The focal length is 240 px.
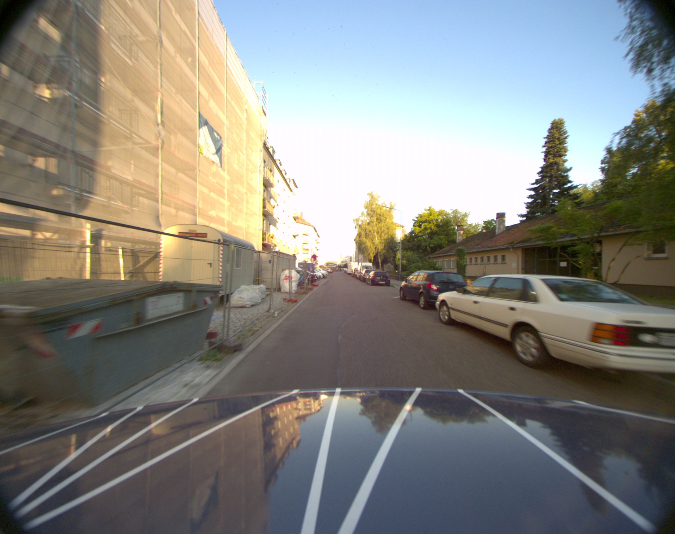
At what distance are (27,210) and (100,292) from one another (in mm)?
6243

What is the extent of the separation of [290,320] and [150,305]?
4.80m

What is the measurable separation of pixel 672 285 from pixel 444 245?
3101 centimetres

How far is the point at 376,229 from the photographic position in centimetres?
4465

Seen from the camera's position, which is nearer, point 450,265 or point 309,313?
point 309,313

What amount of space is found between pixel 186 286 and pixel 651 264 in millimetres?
20601

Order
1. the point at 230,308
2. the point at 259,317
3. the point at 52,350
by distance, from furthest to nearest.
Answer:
the point at 230,308 → the point at 259,317 → the point at 52,350

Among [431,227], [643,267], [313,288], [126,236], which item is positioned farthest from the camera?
[431,227]

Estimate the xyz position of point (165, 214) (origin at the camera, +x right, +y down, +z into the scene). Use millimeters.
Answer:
(-8590, -2728, 11720)

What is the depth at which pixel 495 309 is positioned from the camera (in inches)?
172

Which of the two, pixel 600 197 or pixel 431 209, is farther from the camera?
pixel 431 209

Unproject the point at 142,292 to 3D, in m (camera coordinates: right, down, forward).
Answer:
(-3.08, 0.35, 3.71)

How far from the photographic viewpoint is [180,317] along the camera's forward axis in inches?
152

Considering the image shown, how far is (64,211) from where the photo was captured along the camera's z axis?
20.1 feet

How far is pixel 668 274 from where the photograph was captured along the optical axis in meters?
10.8

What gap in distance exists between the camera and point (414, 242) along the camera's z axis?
45.9 meters

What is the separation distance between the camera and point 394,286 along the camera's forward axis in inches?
809

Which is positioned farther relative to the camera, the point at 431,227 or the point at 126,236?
the point at 431,227

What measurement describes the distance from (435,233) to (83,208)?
4695 centimetres

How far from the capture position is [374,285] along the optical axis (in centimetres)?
2152

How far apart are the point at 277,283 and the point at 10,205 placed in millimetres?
10218

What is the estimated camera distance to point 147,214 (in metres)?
10.6

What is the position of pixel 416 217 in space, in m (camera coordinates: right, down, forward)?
(15.92, -10.72, 48.66)
